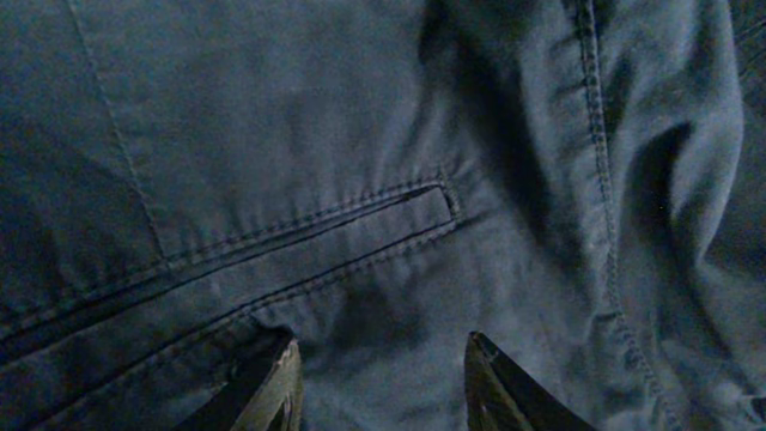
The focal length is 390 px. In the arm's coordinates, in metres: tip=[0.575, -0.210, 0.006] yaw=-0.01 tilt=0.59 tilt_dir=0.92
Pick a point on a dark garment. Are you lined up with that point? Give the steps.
Dark garment: at (384, 177)
Going straight down, the gripper lands at: (359, 335)
Offset right in the picture: about 0.007 m
Offset up in the picture: about 0.045 m
Picture right, in the arm's axes = (cos(yaw), sin(yaw)) = (cos(-0.01), sin(-0.01)) = (1.000, -0.010)
Picture up, in the arm's axes = (-sin(yaw), cos(yaw)) = (0.010, 1.000)
Move = offset right * picture right + offset up * picture up = 0.007 * (1.000, -0.010) + 0.045 * (0.010, 1.000) = (0.007, 0.045) m
Target = tip + move = (0.575, -0.210) + (0.007, 0.045) = (0.582, -0.165) m
Length of the move = sqrt(0.007^2 + 0.045^2) = 0.046 m
Lined up (within 0.02 m)? 0.046 >= 0.02, so no
